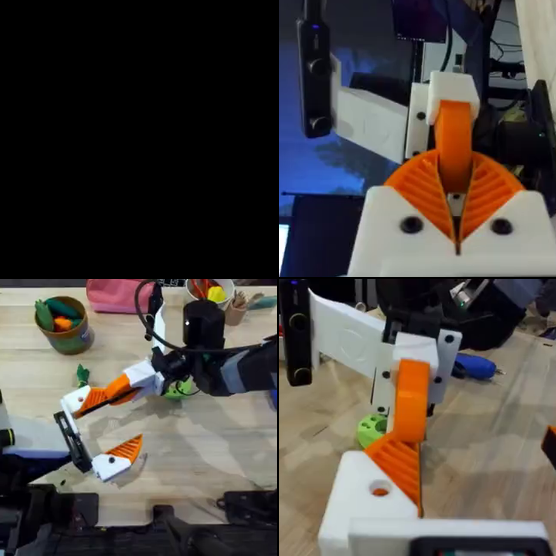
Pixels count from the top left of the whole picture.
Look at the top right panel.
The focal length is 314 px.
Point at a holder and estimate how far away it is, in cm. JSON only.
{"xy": [450, 87], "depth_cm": 21.1}
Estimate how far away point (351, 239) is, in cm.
187.0
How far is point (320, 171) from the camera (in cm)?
243.5
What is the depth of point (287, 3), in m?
3.162
